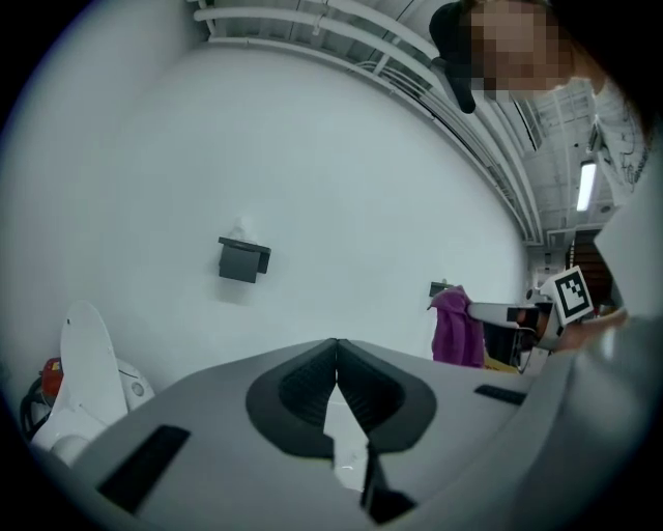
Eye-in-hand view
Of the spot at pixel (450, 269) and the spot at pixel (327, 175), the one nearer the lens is the spot at pixel (327, 175).
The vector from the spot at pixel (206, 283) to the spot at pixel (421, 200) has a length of 1.213 m.
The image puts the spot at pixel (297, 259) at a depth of 0.630 m.
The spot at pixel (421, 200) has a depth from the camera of 0.878 m.
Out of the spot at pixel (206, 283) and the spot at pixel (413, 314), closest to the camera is the spot at pixel (206, 283).
